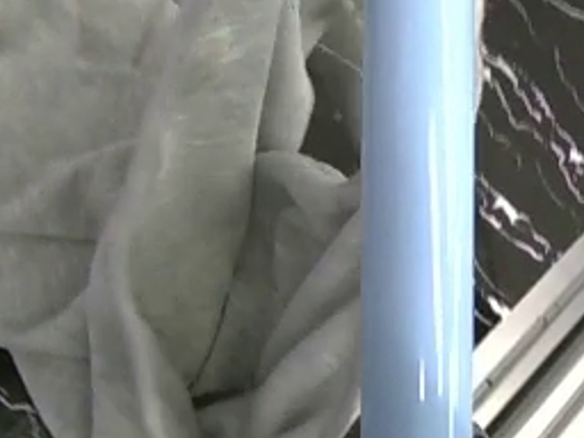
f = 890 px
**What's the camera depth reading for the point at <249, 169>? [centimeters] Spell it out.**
Thirty-two centimetres.

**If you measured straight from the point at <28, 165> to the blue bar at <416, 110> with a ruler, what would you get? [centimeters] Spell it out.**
Twenty-eight centimetres.

